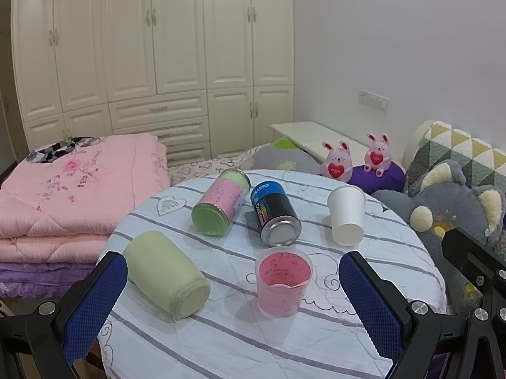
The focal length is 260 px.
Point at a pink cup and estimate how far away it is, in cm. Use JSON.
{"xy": [284, 270], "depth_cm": 30.8}
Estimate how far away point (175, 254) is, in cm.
30.2
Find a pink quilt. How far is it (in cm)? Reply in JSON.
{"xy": [58, 211], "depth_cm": 75.2}
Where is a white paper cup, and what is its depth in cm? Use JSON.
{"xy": [346, 201], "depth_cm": 39.2}
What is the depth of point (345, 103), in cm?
157.3
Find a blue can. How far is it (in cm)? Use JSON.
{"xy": [279, 224], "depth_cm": 37.0}
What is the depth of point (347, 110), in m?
1.574
